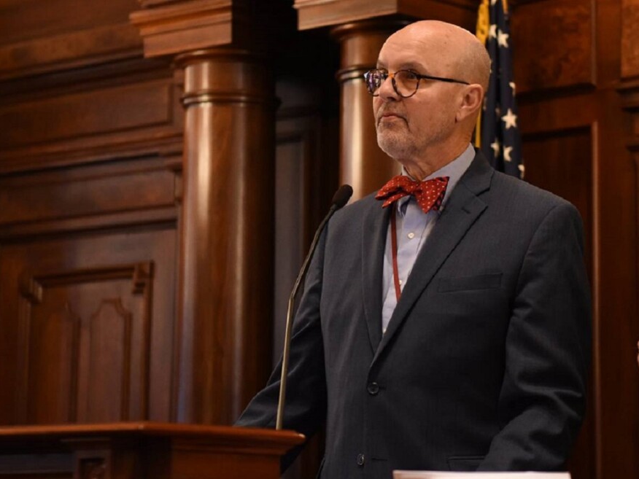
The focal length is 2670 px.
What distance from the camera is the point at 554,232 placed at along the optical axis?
586cm

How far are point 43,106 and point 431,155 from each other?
5.86 metres

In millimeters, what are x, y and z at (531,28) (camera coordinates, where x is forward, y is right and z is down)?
(9234, 732, -731)

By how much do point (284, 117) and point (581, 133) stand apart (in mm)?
1893

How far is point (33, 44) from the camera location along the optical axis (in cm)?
1180

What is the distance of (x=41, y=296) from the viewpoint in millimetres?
11859

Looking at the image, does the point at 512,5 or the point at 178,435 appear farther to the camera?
the point at 512,5

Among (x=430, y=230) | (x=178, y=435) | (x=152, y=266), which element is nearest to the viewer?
(x=178, y=435)

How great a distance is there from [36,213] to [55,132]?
38 centimetres

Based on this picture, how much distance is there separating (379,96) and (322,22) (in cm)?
264

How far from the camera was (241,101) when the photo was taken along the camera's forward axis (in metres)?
9.82

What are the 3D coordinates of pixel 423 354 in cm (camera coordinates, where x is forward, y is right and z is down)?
(582, 23, 25)

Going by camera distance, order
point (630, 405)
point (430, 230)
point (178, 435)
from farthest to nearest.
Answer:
point (630, 405) > point (430, 230) > point (178, 435)

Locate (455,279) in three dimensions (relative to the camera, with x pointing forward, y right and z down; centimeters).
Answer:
(589, 30, 9)

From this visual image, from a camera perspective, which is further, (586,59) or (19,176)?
(19,176)

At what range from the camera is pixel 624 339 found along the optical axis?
862 centimetres

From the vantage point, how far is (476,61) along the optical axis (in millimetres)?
6434

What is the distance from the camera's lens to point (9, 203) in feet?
39.6

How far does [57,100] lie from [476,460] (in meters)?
6.49

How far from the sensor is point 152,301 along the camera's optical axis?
36.7 feet

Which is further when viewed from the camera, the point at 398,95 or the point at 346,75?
the point at 346,75

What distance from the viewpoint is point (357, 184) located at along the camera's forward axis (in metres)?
8.66

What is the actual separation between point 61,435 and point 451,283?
4.48 feet
